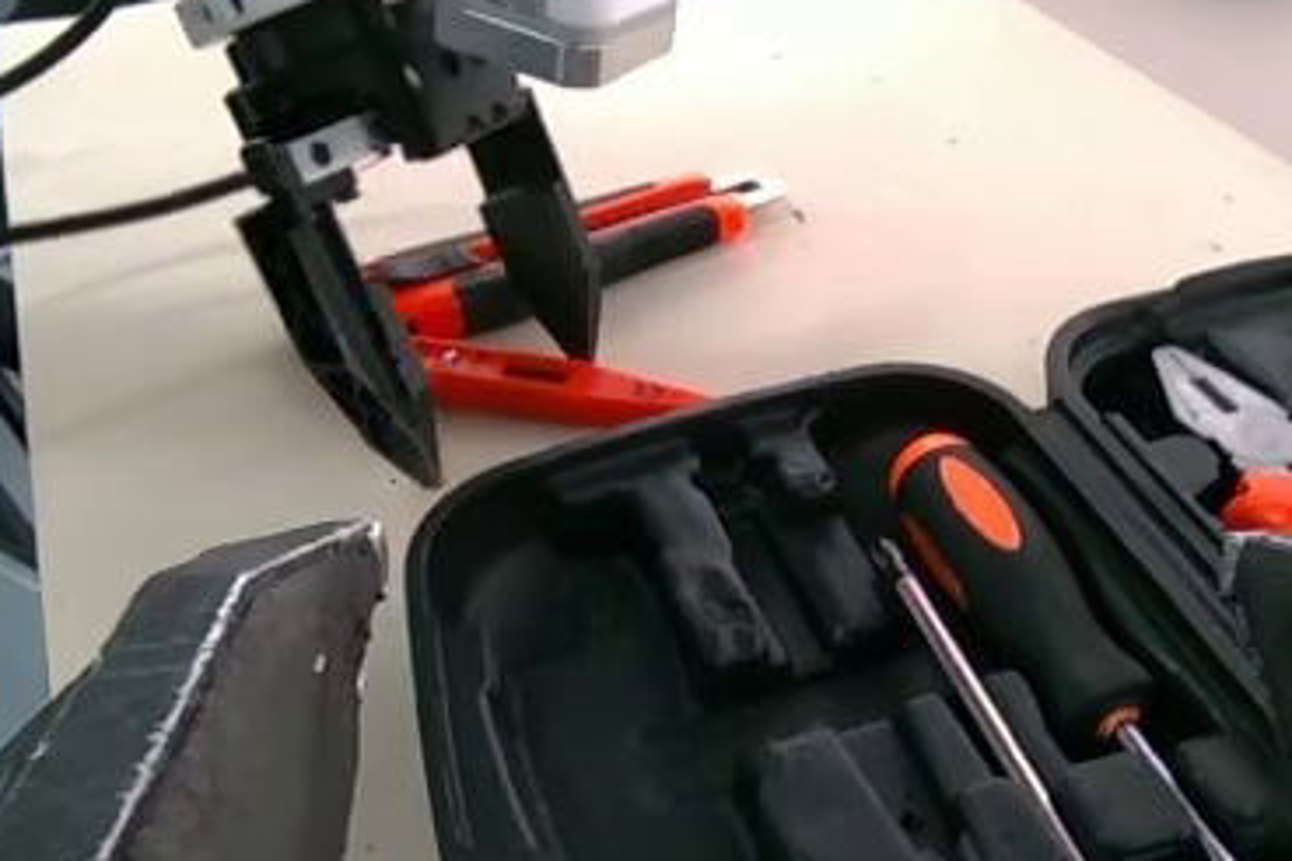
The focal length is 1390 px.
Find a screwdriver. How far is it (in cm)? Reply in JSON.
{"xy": [978, 533], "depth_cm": 28.4}
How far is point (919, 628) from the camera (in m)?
0.274
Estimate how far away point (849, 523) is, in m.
0.307
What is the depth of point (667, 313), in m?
0.410
